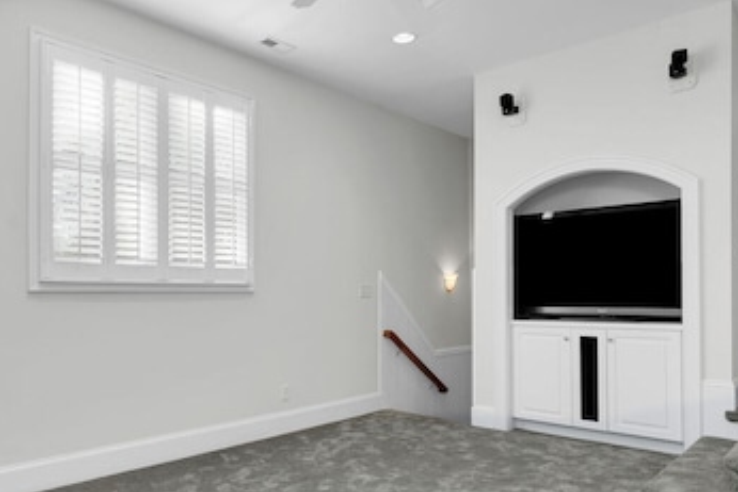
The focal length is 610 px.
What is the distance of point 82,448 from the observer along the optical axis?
357 centimetres

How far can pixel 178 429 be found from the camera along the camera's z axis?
13.6 ft

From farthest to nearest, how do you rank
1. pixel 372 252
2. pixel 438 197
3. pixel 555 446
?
pixel 438 197 → pixel 372 252 → pixel 555 446

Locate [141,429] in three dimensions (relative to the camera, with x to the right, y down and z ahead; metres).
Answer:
(-1.57, 1.26, 3.93)

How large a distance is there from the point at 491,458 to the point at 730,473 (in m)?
1.45

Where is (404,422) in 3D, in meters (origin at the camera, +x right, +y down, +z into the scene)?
(0.29, 1.57, 5.36)

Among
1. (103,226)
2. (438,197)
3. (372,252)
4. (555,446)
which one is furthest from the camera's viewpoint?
(438,197)

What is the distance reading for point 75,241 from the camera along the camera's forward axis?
3613 mm

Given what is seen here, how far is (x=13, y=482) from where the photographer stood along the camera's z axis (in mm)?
3206

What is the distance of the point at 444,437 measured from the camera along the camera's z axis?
485 centimetres

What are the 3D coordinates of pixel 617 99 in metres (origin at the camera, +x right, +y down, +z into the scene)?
(1.83, -1.09, 4.94)

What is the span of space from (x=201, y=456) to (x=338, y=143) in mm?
3101

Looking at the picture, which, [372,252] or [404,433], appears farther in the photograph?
[372,252]

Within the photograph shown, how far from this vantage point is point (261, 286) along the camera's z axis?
4888mm

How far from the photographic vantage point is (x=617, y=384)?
487 centimetres

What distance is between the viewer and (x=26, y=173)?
3.43 meters

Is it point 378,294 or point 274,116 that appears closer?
point 274,116

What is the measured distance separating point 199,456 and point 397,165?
3697 millimetres

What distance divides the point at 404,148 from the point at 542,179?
6.24ft

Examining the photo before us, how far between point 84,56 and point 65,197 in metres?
0.94

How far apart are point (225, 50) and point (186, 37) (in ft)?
1.18

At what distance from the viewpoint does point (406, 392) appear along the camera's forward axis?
6.35 meters
